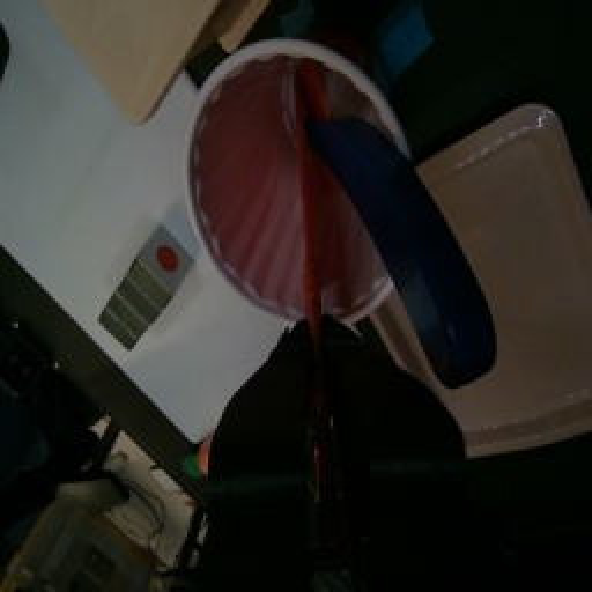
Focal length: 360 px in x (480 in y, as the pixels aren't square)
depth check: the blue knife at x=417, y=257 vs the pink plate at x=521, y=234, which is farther pink plate
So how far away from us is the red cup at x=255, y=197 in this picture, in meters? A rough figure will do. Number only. 0.21
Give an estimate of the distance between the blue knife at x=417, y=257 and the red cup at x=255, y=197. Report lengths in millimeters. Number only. 121
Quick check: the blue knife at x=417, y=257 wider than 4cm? no
